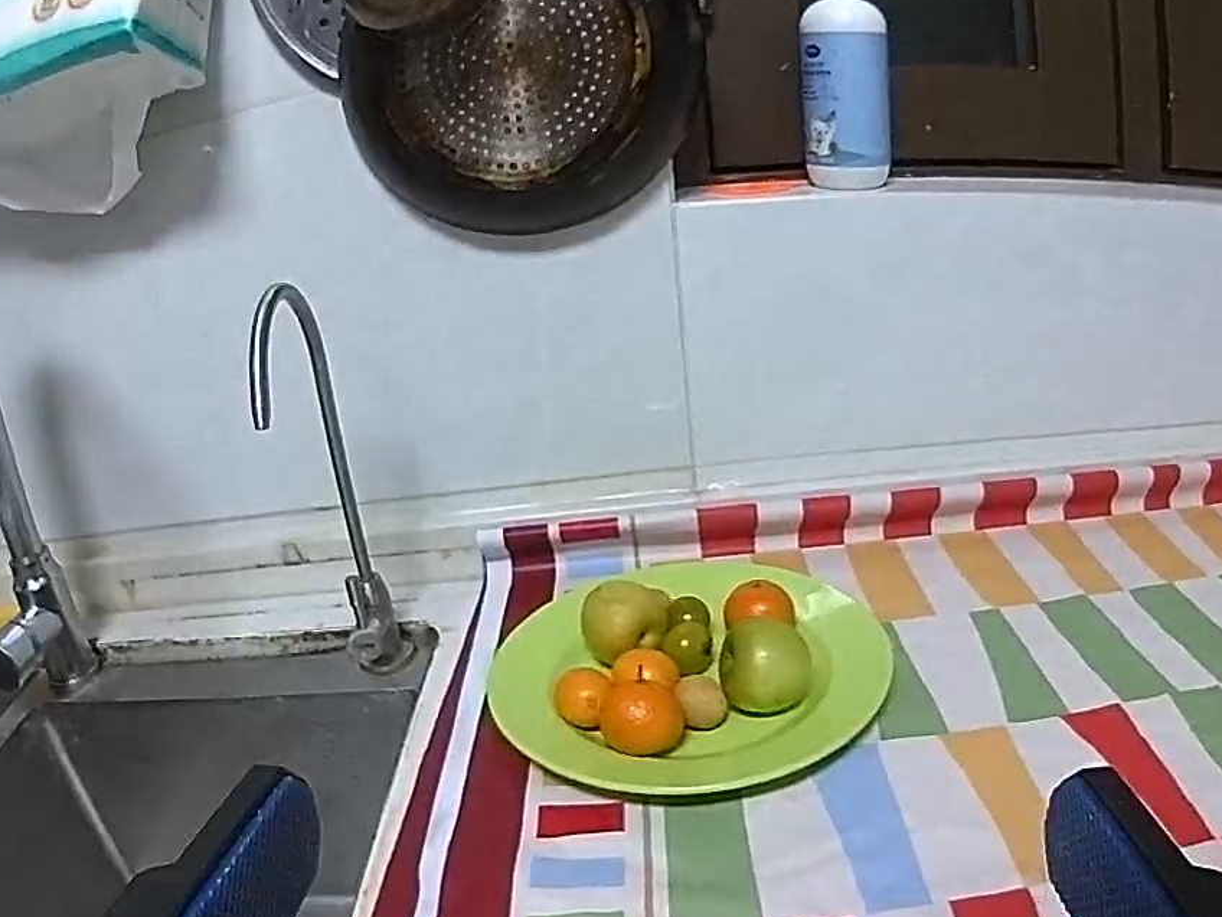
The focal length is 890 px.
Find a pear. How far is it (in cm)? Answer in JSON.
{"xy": [626, 613], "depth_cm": 48.6}
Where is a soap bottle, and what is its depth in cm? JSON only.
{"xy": [846, 58], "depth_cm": 52.3}
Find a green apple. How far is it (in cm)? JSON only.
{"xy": [768, 661], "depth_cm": 43.6}
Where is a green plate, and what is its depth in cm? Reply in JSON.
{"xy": [835, 697], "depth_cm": 45.0}
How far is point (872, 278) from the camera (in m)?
0.58
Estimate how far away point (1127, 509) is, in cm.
63.8
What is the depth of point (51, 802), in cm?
43.9
